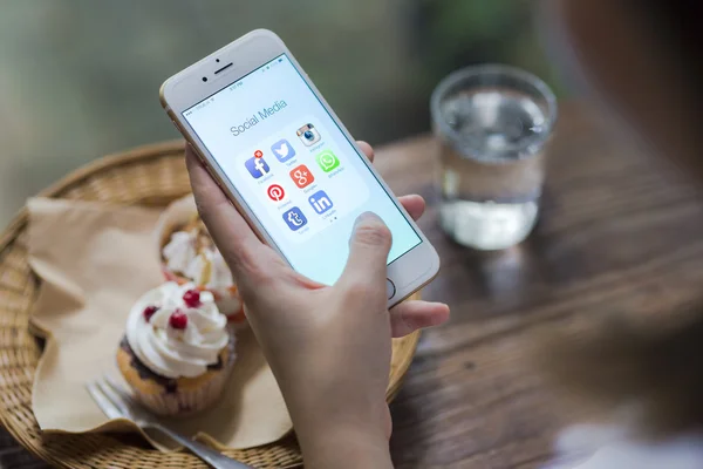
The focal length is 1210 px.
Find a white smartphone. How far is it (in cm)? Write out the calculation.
Pixel: (289, 161)
Edges: (198, 62), (411, 292)
Size in pixels = √((411 - 198)² + (292 - 62)²) = 313 px
Physical size ≈ 14.9 cm
Distance = focal length × physical size / size in pixels = 1210 × 14.9 / 313 = 57.6 cm
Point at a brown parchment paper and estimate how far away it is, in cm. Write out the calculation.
Pixel: (96, 320)
Edges: (28, 203), (241, 447)
Size in pixels = √((241 - 28)² + (447 - 203)²) = 324 px
Physical size ≈ 17.3 cm
Distance = focal length × physical size / size in pixels = 1210 × 17.3 / 324 = 64.6 cm
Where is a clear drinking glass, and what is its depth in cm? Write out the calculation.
Pixel: (492, 151)
Edges: (487, 247), (495, 67)
Size in pixels = √((495 - 487)² + (247 - 67)²) = 180 px
Physical size ≈ 10.1 cm
Distance = focal length × physical size / size in pixels = 1210 × 10.1 / 180 = 67.9 cm
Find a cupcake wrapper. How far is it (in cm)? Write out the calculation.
Pixel: (182, 394)
Edges: (137, 400), (229, 378)
Size in pixels = √((229 - 137)² + (400 - 378)²) = 95 px
Physical size ≈ 4.7 cm
Distance = focal length × physical size / size in pixels = 1210 × 4.7 / 95 = 59.9 cm
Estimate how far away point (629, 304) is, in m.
0.657
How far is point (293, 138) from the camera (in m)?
0.579
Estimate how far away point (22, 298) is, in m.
0.643
